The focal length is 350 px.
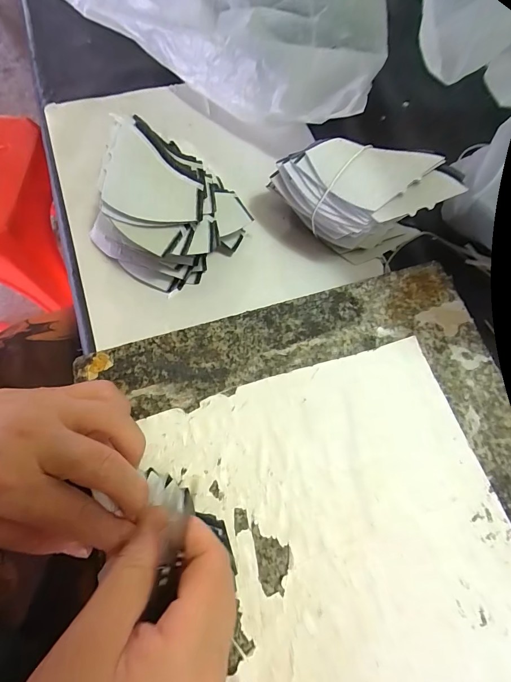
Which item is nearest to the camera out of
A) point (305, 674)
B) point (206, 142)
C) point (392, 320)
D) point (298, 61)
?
point (305, 674)

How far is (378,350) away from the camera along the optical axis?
26.0 cm

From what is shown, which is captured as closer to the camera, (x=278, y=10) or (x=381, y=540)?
(x=381, y=540)

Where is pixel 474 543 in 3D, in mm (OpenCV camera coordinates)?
(139, 128, 220)

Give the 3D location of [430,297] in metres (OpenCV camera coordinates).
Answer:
(0.138, -0.034, 0.274)

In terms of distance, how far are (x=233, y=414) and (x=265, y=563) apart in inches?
3.68

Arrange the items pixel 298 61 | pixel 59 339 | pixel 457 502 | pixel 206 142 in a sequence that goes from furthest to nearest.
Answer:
pixel 59 339 > pixel 206 142 > pixel 298 61 > pixel 457 502

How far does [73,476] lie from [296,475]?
0.134 meters

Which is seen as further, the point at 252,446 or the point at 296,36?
the point at 296,36

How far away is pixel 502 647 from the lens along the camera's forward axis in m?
0.203

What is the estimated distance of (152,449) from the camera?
9.25 inches

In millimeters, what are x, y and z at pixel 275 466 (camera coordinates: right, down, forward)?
(13, 84, 233)

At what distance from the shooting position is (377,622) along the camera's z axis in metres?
0.205

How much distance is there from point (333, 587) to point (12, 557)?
0.250m

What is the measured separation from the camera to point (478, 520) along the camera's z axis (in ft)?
0.736

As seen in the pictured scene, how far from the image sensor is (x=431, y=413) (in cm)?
24.7

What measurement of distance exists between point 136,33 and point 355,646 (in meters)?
0.578

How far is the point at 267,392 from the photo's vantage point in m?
0.248

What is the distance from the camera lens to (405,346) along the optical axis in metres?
0.261

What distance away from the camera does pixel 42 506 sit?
0.173m

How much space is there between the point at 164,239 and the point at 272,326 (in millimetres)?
102

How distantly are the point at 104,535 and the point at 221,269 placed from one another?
0.221 meters

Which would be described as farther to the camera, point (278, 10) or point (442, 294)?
point (278, 10)
